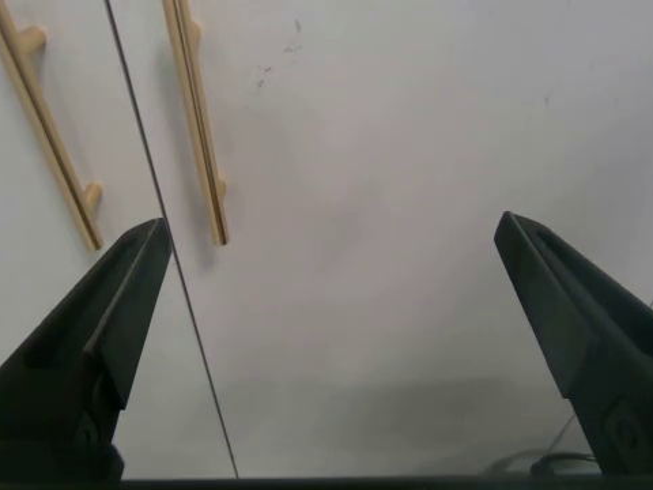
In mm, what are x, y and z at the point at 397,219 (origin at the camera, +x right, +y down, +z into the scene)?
(46, -16, 290)

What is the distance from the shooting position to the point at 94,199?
0.25 meters

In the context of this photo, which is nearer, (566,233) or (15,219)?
(15,219)

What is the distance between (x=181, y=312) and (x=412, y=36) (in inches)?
9.46

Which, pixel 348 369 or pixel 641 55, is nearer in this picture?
pixel 641 55

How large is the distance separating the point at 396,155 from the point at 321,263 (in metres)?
0.09

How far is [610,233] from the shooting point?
0.32m

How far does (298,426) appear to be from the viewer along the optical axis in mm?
470

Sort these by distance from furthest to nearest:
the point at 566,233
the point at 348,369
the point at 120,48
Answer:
1. the point at 348,369
2. the point at 566,233
3. the point at 120,48

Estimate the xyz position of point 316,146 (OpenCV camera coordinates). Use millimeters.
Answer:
(-6, -55, 247)

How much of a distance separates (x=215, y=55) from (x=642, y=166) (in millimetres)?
267

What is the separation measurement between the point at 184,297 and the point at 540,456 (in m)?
0.55

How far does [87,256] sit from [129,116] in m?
0.11

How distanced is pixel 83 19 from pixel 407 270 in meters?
0.24

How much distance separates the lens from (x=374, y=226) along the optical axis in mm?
291

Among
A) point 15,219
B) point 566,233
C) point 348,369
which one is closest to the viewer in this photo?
point 15,219

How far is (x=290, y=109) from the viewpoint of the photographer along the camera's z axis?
231mm

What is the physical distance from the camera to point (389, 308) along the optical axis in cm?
34.9

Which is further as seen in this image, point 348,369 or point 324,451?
point 324,451

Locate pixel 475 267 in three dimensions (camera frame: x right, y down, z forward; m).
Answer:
(0.108, 0.016, 0.329)

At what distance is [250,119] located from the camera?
0.23 meters

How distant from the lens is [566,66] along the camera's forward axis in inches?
9.29

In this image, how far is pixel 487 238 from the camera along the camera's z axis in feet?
1.02
